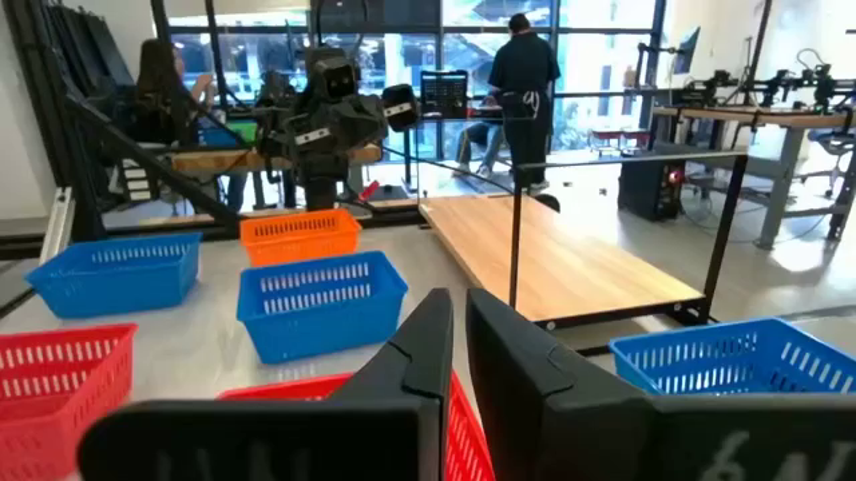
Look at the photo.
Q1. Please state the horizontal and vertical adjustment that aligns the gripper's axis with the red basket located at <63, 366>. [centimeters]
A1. left by 30.2 and down by 16.1

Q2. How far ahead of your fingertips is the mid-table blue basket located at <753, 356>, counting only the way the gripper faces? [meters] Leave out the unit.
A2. 0.187

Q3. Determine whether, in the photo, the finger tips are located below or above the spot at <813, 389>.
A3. above

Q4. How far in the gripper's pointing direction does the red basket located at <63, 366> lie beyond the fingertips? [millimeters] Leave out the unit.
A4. 194

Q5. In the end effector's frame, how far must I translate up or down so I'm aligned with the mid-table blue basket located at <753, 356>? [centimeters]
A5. down by 14.5

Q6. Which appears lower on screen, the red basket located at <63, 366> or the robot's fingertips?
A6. the red basket located at <63, 366>

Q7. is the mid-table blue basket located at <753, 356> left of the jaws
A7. no

